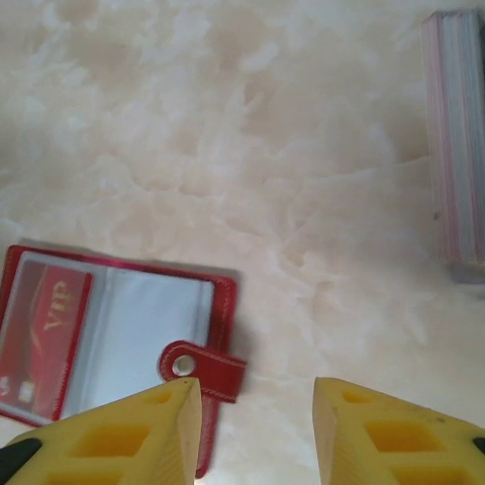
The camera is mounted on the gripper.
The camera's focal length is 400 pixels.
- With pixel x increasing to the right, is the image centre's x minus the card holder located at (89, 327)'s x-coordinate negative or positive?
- Positive.
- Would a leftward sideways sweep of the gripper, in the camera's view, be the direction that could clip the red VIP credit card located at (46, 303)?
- Yes.
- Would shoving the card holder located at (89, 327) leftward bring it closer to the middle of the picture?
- No.
